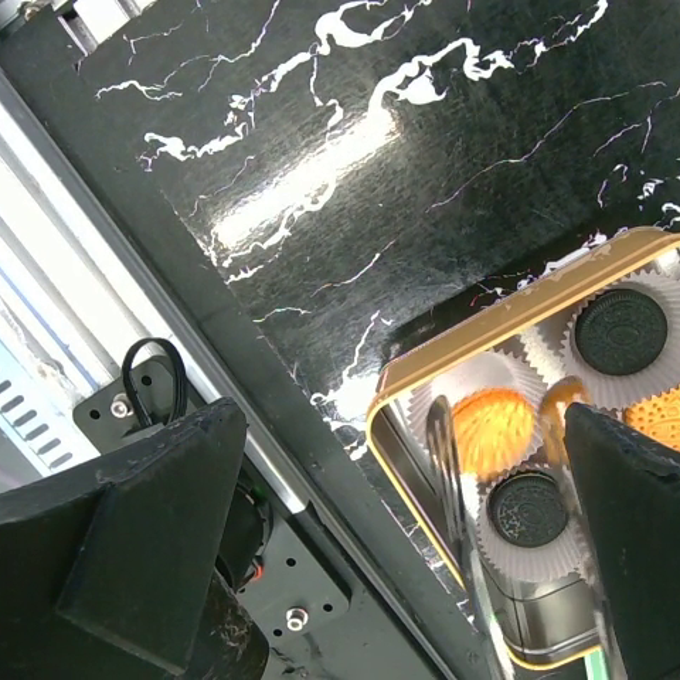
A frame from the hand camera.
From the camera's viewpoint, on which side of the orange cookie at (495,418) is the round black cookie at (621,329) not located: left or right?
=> left
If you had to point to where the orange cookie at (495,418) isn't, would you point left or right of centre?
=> left
